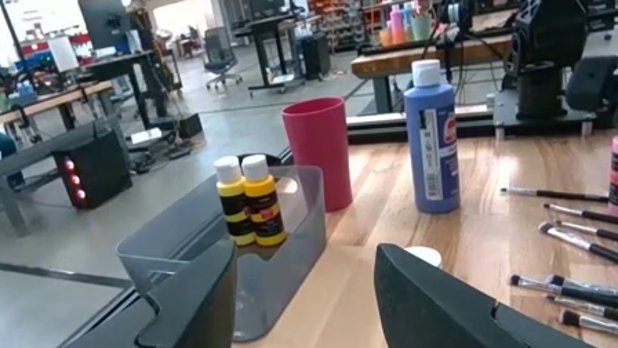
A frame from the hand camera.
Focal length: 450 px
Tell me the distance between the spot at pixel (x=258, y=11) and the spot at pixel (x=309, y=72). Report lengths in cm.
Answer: The vector from the spot at pixel (x=258, y=11) to the spot at pixel (x=309, y=72) has a length of 91 cm.
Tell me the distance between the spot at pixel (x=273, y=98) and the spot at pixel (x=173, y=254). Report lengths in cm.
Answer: The vector from the spot at pixel (x=273, y=98) to the spot at pixel (x=173, y=254) has a length of 488 cm.
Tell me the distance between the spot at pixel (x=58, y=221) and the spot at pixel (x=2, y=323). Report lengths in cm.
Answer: The vector from the spot at pixel (x=58, y=221) to the spot at pixel (x=2, y=323) has a length of 127 cm.
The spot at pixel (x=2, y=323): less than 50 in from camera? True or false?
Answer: false
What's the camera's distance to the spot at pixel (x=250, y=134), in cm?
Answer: Measured from the camera, the spot at pixel (x=250, y=134) is 433 cm away.
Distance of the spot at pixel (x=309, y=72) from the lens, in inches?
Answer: From the viewpoint of this photo, the spot at pixel (x=309, y=72) is 208 in away.
